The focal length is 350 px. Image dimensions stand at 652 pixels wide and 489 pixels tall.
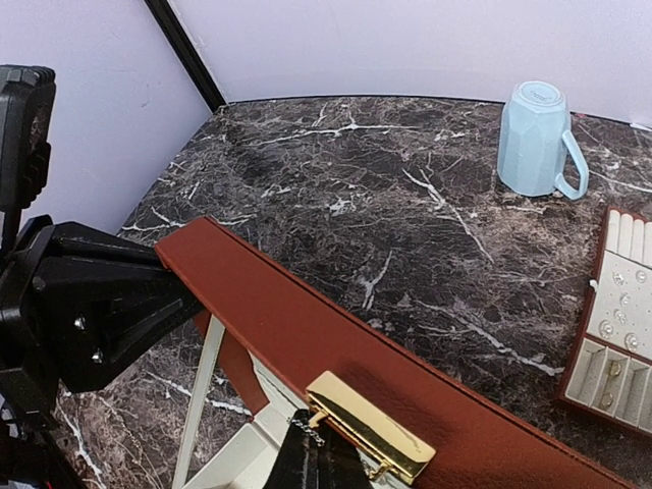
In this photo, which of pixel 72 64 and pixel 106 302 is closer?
pixel 106 302

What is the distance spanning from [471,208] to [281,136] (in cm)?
33.5

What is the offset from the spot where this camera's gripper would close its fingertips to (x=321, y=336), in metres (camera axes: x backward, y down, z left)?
(-0.001, -0.027, -0.001)

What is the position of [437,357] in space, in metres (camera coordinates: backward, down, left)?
(-0.282, 0.098, -0.105)

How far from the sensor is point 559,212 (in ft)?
1.040

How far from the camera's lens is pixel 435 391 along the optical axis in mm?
77

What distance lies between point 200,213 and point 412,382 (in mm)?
479

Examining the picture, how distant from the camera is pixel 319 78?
0.602 meters

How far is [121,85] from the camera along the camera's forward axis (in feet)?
1.817

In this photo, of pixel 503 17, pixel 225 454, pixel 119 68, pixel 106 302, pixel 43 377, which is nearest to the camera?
pixel 43 377

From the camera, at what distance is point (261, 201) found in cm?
47.4

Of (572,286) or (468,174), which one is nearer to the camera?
(572,286)

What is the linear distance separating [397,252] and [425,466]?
307mm

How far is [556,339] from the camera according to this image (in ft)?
0.820

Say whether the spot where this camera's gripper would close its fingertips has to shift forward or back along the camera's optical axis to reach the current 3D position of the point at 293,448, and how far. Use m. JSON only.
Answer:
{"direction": "back", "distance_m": 0.023}

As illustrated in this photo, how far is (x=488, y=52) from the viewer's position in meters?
0.415

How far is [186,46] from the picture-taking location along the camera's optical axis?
2.083 feet

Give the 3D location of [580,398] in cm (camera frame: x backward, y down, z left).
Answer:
(-20.3, 12.1, -20.8)

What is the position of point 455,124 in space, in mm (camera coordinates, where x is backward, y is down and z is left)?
(-445, -169, -196)

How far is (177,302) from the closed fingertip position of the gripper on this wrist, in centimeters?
8.8

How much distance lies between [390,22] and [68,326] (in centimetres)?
54.2

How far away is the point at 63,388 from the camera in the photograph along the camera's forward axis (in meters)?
0.393

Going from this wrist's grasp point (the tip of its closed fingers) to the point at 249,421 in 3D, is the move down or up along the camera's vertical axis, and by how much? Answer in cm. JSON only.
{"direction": "down", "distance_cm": 10.2}

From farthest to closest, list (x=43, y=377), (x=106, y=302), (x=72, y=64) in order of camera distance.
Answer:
(x=72, y=64)
(x=106, y=302)
(x=43, y=377)

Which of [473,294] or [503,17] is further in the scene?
[503,17]

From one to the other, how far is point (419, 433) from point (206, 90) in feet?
2.660
